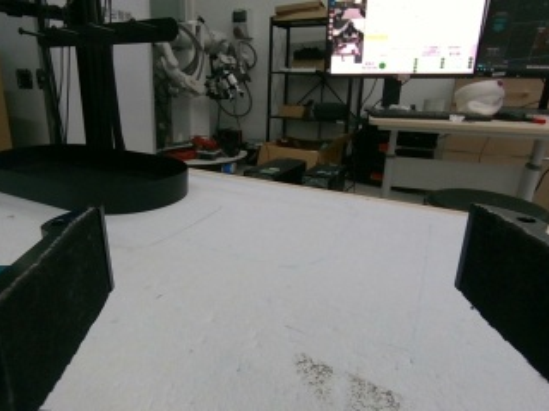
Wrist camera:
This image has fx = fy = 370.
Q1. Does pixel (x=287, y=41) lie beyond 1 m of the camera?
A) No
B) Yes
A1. B)

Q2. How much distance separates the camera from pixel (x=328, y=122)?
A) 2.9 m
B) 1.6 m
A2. A)

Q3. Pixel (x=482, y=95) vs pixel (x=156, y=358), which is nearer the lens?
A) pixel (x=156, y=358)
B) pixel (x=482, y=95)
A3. A)

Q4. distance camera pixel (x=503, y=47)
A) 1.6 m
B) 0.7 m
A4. A)

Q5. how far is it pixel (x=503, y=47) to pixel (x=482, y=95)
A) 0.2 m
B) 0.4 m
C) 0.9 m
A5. A)

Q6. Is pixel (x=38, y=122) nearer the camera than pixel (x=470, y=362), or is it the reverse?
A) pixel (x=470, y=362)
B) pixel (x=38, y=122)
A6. A)

